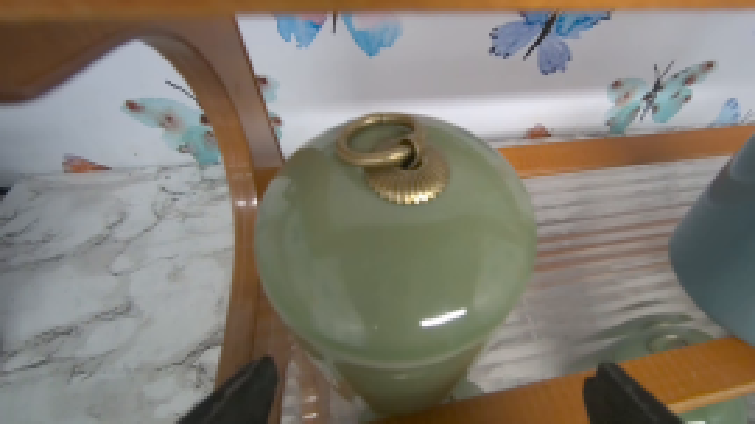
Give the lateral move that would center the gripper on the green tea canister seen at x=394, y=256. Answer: left by 0.3 in
